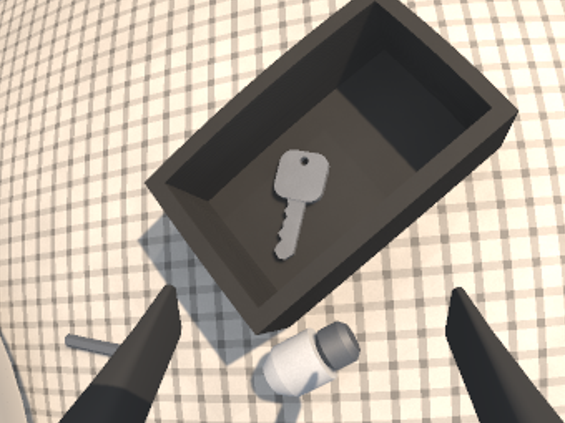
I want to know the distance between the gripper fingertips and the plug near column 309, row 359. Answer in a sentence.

Measured at the fingertips, my distance to the plug near column 309, row 359 is 79 millimeters.

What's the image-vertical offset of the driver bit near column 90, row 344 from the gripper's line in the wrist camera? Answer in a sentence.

In the end effector frame, the vertical misalignment between the approach axis and the driver bit near column 90, row 344 is 79 millimeters down.

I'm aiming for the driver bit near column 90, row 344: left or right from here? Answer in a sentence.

To reach the driver bit near column 90, row 344, the hand has to go left.

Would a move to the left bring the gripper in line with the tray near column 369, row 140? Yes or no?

No

